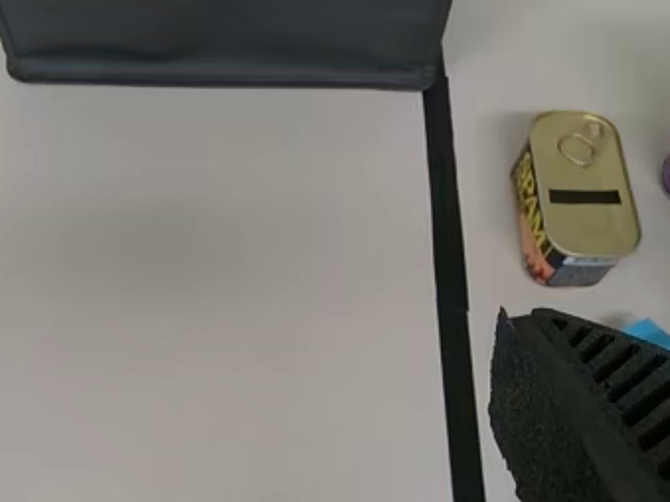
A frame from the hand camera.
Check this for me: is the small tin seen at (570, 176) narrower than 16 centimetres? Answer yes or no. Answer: Yes
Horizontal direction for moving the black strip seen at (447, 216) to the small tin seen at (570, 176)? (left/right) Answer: Right
